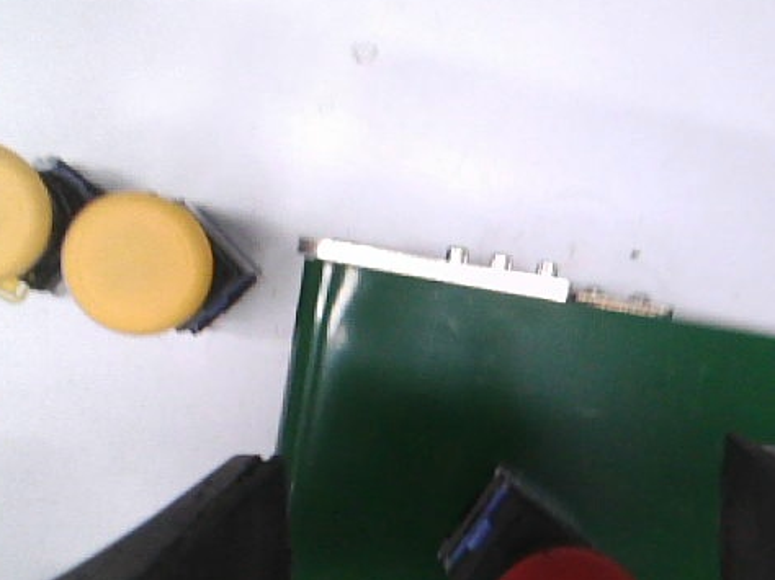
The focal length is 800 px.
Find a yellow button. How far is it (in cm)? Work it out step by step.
Location: (134, 257)
Edge pixels: (62, 263), (213, 263)
Size in pixels = 213 - 62 = 151 px
True size: about 4.0 cm
Depth = focal length * true size / size in pixels = 800 * 4.0 / 151 = 21.2 cm
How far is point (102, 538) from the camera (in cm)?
29.4
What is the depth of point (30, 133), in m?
0.28
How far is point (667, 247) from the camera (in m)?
0.32
